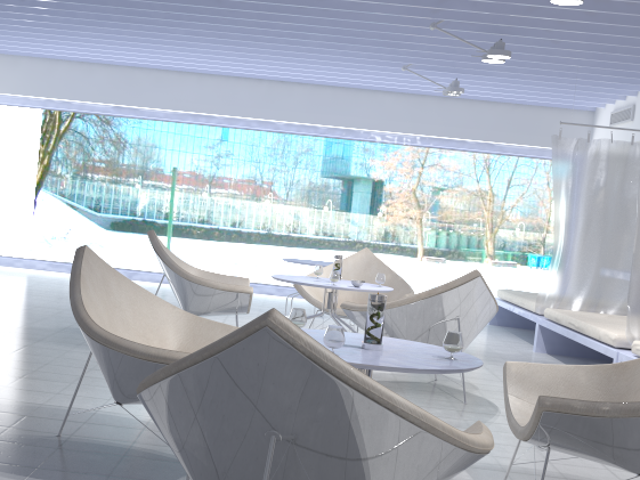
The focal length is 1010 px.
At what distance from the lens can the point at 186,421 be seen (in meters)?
2.33

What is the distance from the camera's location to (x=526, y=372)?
4.03m

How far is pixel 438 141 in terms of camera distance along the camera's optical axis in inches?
462

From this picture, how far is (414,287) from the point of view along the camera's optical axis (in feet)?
44.0

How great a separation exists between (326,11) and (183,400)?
5.78m

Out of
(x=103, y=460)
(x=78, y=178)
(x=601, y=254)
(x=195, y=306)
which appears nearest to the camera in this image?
(x=103, y=460)

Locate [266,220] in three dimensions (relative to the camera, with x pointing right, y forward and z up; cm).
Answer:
(-71, 1336, 25)

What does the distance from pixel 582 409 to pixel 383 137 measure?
8683 millimetres

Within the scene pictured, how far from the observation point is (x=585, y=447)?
336cm

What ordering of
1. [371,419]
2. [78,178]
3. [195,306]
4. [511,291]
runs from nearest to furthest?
1. [371,419]
2. [195,306]
3. [511,291]
4. [78,178]

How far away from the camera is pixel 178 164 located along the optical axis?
43.7 ft

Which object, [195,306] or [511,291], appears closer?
[195,306]

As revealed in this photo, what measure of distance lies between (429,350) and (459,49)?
18.4 ft

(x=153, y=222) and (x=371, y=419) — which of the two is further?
(x=153, y=222)

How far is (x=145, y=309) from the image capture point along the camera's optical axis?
13.2ft

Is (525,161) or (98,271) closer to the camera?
(98,271)

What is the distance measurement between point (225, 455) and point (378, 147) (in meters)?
11.2

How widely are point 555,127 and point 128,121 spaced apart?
5.44 meters

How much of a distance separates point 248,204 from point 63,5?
537 cm

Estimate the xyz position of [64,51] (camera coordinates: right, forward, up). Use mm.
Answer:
(-2839, 11118, 2092)

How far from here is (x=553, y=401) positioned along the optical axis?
3234mm

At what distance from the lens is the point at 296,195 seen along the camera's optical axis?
13358 mm

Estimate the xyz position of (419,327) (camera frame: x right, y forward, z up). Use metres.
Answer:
(0.56, 5.84, -0.50)
